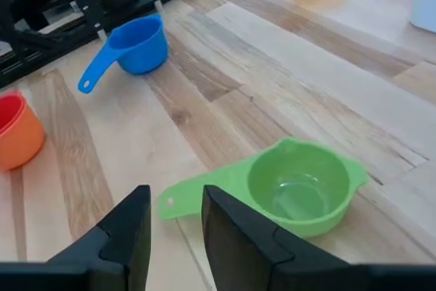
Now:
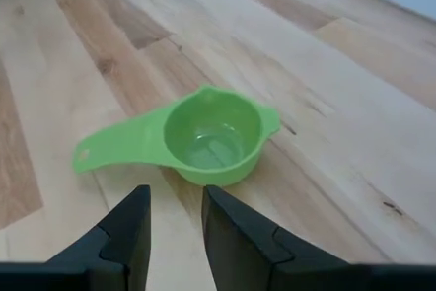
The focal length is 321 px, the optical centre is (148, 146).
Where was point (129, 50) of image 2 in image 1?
[202, 102]
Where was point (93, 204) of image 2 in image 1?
[178, 251]
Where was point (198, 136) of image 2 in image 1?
[281, 186]
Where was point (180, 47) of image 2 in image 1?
[251, 98]
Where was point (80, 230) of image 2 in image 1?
[167, 276]
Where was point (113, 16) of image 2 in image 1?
[183, 70]
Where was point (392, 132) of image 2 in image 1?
out of view
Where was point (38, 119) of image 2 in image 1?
[120, 168]
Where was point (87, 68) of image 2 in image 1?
[162, 119]
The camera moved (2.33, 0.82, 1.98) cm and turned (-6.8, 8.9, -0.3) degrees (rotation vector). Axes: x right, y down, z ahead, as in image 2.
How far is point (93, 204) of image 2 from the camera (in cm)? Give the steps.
Same point in image 1: (178, 251)
Lens distortion: small
Corrected for the turn = (178, 251) rotated by (6.8, -8.9, 0.3) degrees = (127, 210)
Shift in x = 127 - 93 = 34 px
Pixels from centre = 127 - 148 = -21 px
Depth = (focal length * move right - pixels from centre * move ahead) / shift = (321 * 2.33 - (-21) * 1.98) / 34 = (747.93 - (-41.58)) / 34 = 789.51 / 34 = 23.2 cm
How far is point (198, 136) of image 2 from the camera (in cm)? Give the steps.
Same point in image 1: (281, 186)
Lens distortion: small
Corrected for the turn = (281, 186) rotated by (6.8, -8.9, 0.3) degrees = (225, 147)
Shift in x = 225 - 198 = 27 px
Pixels from centre = 225 - 148 = 77 px
Depth = (focal length * move right - pixels from centre * move ahead) / shift = (321 * 2.33 - 77 * 1.98) / 27 = (747.93 - 152.46) / 27 = 595.47 / 27 = 22.1 cm
